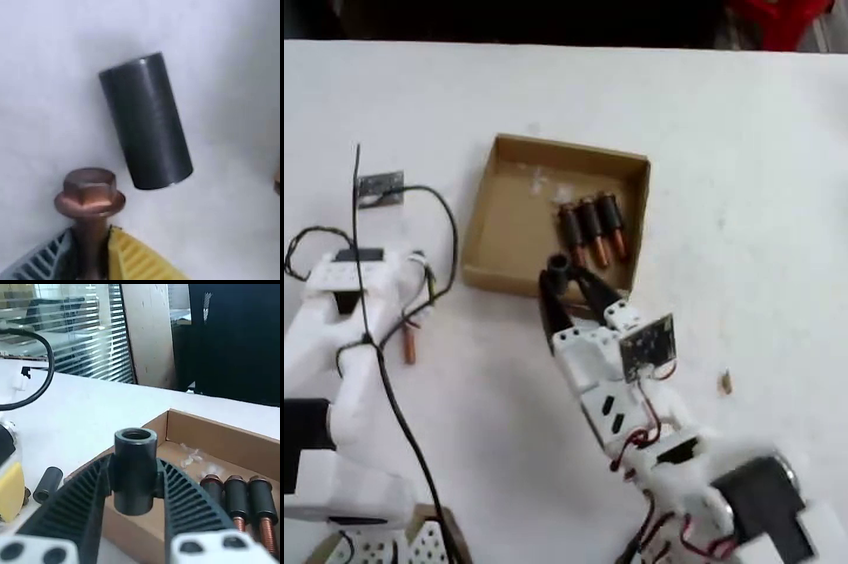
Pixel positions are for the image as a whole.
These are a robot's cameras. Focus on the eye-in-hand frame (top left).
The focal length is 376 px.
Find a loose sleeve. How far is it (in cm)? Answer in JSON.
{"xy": [147, 120], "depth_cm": 11.3}
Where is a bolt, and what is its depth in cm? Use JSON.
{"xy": [89, 199], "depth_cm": 11.3}
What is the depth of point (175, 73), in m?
0.129
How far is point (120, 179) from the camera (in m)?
0.136
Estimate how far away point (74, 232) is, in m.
0.123
